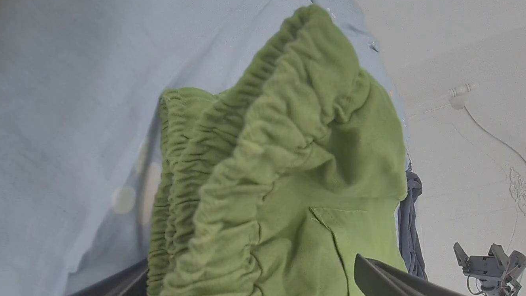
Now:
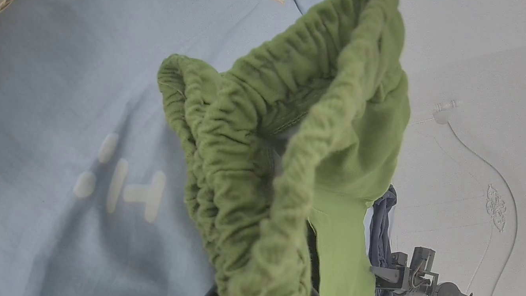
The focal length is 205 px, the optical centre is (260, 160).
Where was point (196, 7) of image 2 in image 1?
out of view
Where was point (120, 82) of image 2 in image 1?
[148, 66]
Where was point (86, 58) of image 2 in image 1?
[105, 40]
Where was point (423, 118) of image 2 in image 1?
[439, 104]
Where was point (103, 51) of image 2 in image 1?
[125, 32]
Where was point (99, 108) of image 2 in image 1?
[125, 95]
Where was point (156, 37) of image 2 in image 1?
[183, 20]
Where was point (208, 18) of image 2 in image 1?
[232, 4]
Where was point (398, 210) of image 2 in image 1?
[422, 201]
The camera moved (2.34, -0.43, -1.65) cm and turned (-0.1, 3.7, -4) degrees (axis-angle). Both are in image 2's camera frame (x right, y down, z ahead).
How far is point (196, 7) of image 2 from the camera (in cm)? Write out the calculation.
Match in image 1: out of view, so can't triangulate
Estimated depth ≈ 15.3 cm
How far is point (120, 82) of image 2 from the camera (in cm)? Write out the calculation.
Match in image 1: (148, 66)
Lens distortion: too large to triangulate
Estimated depth ≈ 9.7 cm
